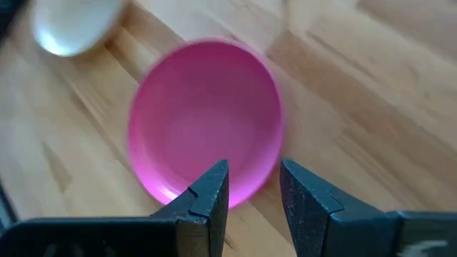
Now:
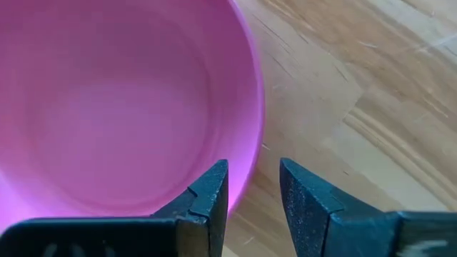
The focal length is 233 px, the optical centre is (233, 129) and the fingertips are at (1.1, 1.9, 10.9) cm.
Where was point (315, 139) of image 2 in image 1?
[317, 153]
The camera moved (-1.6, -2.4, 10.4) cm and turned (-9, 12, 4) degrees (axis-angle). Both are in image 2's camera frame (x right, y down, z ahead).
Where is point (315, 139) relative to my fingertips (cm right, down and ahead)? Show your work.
Match in image 1: (317, 153)
Lens distortion: small
Corrected for the turn = (317, 153) rotated by (9, -12, -4) degrees = (265, 112)
Disparity in x = 265 - 315 = -50 px
Pixels from centre = 265 - 233 = 32 px
Depth = (focal length * move right - pixels from centre * move ahead) / disparity = (233 * (-1.6) - 32 * 10.4) / (-50) = (-372.8 - 332.8) / (-50) = -705.6 / (-50) = 14.1 cm
Right of the camera = (x - centre x) * depth / focal length = (315 - 233) * 14.1 / 233 = 5.0 cm
Down from the camera = (y - centre y) * depth / focal length = (139 - 129) * 14.1 / 233 = 0.6 cm
From the fingertips = (right, down, depth) - fingertips = (5.0, 0.6, 14.1) - (1.1, 1.9, 10.9) = (3.9, -1.3, 3.2) cm
Between the fingers? no
